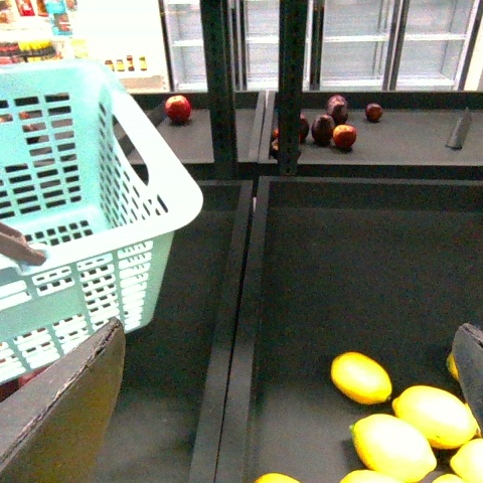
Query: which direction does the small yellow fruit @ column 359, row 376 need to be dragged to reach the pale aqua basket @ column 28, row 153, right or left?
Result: left
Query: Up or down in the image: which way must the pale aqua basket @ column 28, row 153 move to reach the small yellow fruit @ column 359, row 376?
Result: down
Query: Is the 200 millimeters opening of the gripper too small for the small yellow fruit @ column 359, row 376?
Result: Nope
